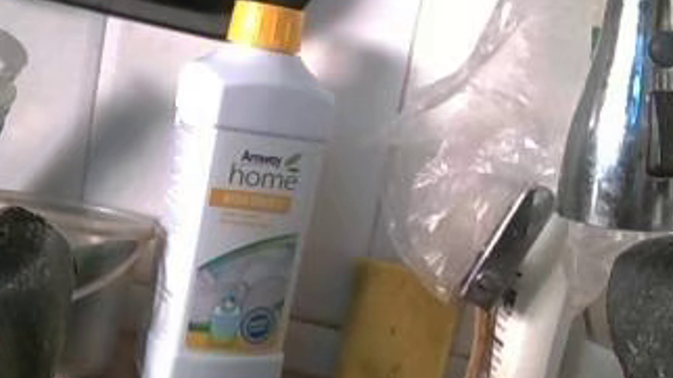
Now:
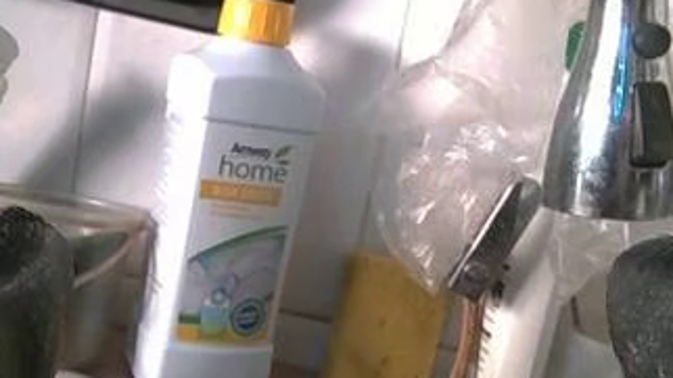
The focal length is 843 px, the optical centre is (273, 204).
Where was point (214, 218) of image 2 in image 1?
[224, 226]
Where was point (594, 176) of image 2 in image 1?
[610, 186]
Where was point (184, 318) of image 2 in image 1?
[194, 326]
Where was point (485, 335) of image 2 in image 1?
[497, 343]
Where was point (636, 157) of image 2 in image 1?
[653, 166]
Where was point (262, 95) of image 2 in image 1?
[272, 102]
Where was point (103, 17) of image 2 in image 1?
[112, 24]
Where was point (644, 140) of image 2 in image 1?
[661, 150]
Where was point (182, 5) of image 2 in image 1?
[191, 12]
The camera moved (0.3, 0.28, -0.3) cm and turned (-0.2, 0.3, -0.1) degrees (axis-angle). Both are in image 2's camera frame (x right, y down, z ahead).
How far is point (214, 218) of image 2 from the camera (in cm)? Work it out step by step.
Same point in image 1: (224, 226)
Lens distortion: small
Corrected for the turn = (224, 226) rotated by (0.2, -0.3, 0.1) degrees = (220, 223)
Disparity in x = 220 - 214 = 6 px, too small to triangulate
Depth ≈ 44.6 cm
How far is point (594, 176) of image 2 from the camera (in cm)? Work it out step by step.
Same point in image 1: (610, 186)
Lens distortion: small
Corrected for the turn = (610, 186) rotated by (0.2, -0.3, 0.1) degrees = (605, 184)
Disparity in x = 605 - 594 = 11 px
Pixels from centre = 605 - 273 = 332 px
Depth = (focal length × move right - pixels from centre × move ahead) / disparity = (843 × 0.3 - 332 × (-0.3)) / 11 = (252.9 - (-99.6)) / 11 = 352.5 / 11 = 32.0 cm
